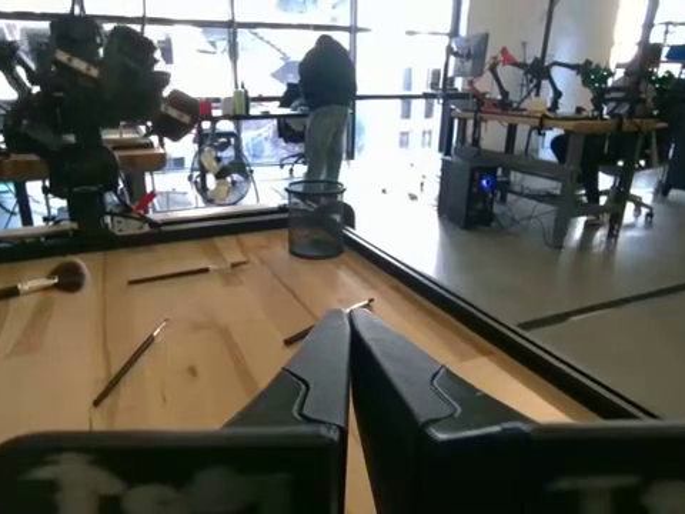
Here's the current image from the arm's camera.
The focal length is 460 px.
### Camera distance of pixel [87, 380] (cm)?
around 39 cm

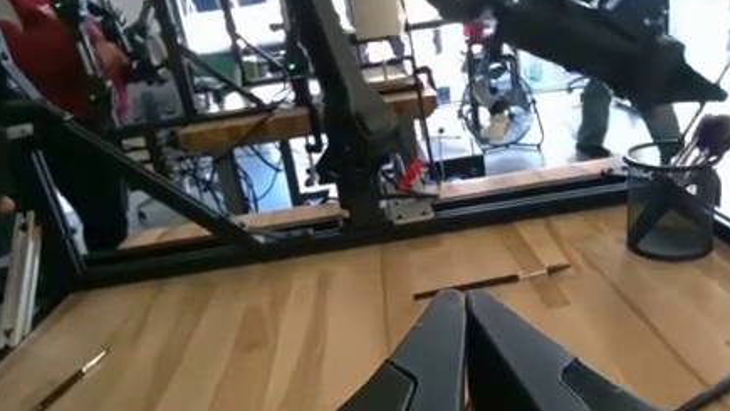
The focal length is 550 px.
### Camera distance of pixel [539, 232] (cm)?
around 62 cm

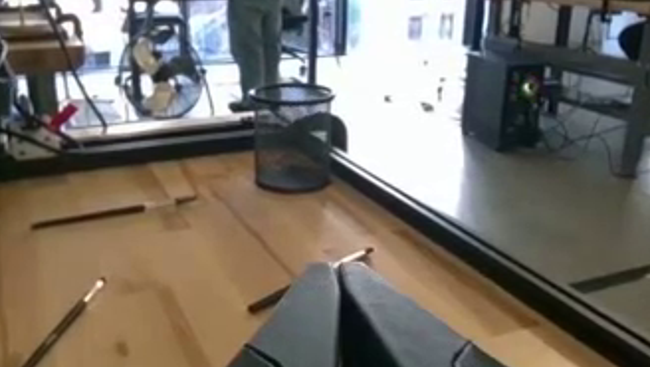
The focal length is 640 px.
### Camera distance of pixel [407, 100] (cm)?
around 443 cm

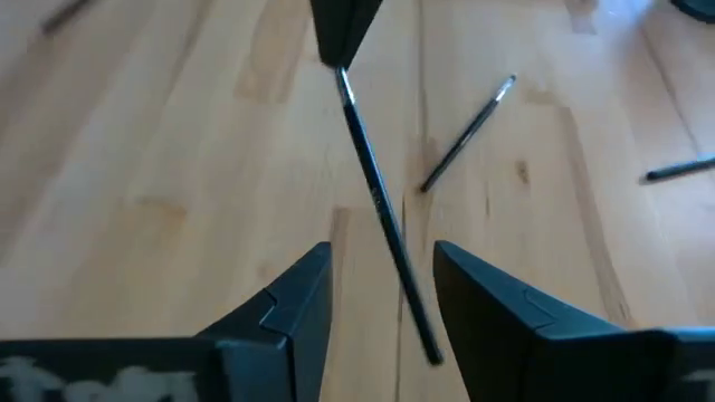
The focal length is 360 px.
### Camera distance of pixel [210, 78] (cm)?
around 28 cm

